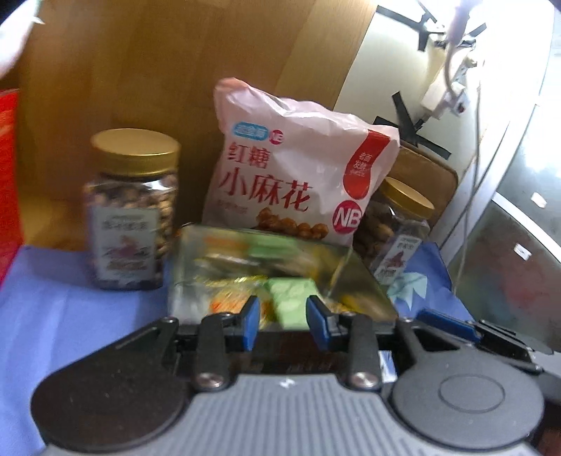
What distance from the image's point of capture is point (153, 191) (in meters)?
0.211

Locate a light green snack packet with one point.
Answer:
(290, 301)

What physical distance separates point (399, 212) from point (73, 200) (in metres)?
0.438

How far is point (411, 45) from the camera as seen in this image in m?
0.281

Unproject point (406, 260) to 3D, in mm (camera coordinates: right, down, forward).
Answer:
(193, 31, 389)

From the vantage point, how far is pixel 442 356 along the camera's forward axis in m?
0.063

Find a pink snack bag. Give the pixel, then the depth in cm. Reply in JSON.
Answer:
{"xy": [280, 182], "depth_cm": 27.1}

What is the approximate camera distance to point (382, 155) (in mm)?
317

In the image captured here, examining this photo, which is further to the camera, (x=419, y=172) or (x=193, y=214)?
(x=419, y=172)

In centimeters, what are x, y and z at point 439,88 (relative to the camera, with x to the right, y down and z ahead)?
(23.6, -23.6, 30.1)

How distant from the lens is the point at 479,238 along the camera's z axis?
48.9 centimetres

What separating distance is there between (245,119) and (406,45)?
11.16 inches

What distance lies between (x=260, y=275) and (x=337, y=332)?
0.211 m

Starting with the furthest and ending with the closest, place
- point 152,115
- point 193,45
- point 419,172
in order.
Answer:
point 419,172, point 152,115, point 193,45

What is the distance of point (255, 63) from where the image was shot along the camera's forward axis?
0.242 meters

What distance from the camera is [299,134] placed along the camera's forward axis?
255 mm

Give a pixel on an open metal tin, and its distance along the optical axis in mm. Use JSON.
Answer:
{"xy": [364, 280], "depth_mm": 290}

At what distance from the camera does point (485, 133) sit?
0.449 metres

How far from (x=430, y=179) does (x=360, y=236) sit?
0.206 meters

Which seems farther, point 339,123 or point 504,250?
point 504,250
